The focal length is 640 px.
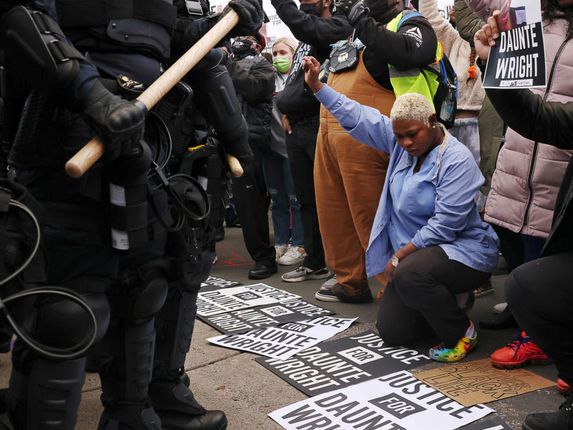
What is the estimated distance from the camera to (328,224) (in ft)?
13.8

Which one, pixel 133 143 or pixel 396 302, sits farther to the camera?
pixel 396 302

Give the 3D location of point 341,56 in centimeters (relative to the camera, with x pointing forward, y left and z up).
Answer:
(397, -34, 99)

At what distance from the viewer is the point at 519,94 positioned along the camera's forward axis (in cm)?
261

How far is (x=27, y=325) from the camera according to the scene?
5.32ft

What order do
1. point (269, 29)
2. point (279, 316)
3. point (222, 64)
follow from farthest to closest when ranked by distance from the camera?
point (269, 29) → point (279, 316) → point (222, 64)

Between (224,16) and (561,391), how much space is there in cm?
208

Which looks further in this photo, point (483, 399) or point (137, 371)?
point (483, 399)

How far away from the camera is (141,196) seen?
1915 millimetres

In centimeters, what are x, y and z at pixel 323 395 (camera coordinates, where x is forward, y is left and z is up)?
(277, -16, -79)

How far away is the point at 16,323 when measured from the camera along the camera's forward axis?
1.58m

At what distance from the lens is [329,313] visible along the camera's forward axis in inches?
157

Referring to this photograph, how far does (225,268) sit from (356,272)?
1648 mm

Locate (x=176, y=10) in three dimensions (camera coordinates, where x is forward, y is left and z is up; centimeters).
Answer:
(228, 39, 73)

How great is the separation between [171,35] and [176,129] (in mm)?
346

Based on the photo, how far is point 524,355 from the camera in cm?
302

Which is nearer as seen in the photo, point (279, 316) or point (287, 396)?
point (287, 396)

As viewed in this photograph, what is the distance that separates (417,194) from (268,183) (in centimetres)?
237

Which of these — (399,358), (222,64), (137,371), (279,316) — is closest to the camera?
(137,371)

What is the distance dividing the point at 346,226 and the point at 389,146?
2.44 ft

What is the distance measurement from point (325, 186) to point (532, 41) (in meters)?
2.05

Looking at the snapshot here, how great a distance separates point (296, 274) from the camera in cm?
493

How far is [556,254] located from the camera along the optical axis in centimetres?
247
